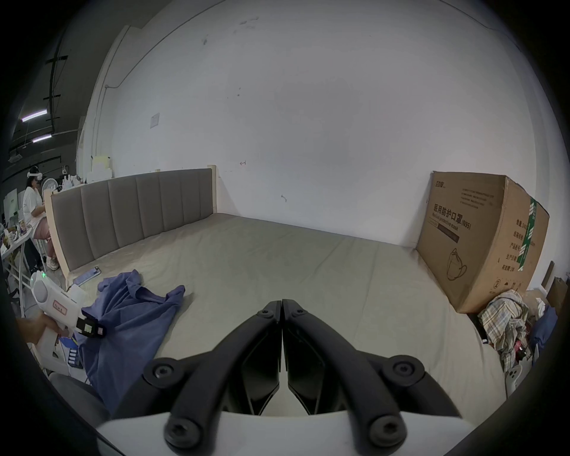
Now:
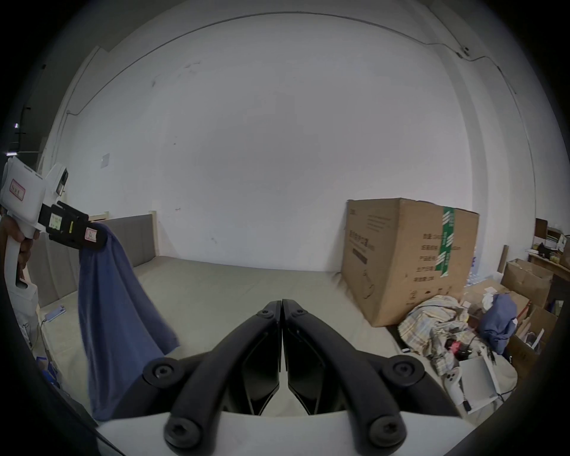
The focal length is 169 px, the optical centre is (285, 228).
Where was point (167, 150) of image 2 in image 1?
[229, 102]
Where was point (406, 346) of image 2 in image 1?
[486, 336]
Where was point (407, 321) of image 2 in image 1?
[489, 310]
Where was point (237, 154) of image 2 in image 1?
[315, 106]
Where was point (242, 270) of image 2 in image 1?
[315, 233]
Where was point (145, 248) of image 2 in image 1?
[201, 204]
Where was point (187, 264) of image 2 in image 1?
[251, 223]
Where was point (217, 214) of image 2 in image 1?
[289, 170]
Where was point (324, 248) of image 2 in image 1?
[404, 219]
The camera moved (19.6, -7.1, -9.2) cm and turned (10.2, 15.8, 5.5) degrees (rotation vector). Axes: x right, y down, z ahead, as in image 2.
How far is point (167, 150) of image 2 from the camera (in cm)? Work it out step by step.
Match in image 1: (229, 102)
Lens distortion: too large to triangulate
Depth ≈ 109.0 cm
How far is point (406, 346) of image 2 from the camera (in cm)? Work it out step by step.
Match in image 1: (486, 336)
Lens distortion: too large to triangulate
Depth ≈ 38.6 cm
